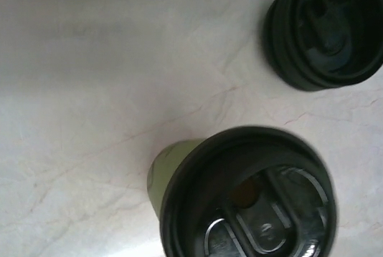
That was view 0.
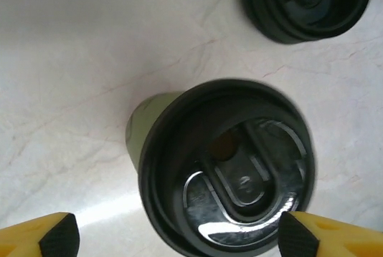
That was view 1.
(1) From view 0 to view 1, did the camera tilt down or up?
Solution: down
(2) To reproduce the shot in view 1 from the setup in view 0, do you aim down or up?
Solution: down
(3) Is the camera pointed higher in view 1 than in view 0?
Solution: no
